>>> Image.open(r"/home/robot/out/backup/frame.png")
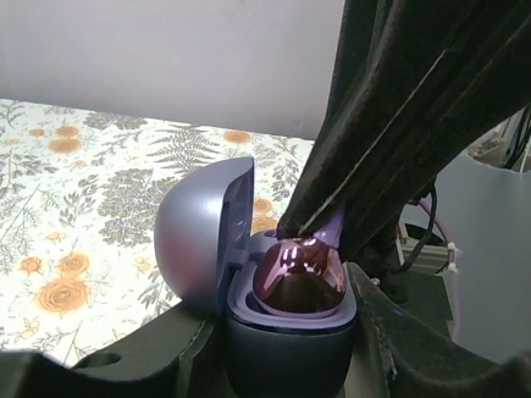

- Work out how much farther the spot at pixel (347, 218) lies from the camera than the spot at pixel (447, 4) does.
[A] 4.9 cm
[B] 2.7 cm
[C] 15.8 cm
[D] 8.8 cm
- B
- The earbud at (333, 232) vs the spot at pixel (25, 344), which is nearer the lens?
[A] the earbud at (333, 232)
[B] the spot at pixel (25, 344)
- A
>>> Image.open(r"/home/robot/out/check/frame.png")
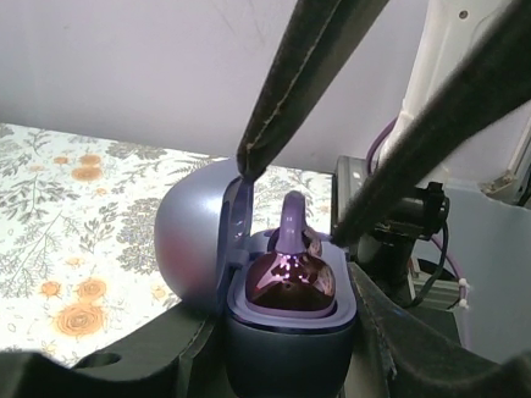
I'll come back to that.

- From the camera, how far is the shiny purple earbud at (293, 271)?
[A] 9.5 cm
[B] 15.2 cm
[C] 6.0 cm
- A
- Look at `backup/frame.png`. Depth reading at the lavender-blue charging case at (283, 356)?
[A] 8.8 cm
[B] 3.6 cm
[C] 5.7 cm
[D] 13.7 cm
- A
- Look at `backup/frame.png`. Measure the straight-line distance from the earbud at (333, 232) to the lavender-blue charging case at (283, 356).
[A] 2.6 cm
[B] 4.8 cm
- A
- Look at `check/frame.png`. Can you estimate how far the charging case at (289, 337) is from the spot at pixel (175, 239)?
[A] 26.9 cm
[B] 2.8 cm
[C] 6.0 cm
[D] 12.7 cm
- B
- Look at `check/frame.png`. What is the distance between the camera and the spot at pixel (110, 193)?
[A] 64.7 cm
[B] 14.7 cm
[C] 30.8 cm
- A
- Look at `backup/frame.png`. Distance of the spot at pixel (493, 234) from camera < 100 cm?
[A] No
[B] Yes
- B
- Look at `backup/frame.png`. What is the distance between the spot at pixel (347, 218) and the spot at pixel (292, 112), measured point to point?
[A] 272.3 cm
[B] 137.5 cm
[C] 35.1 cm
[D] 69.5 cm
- D
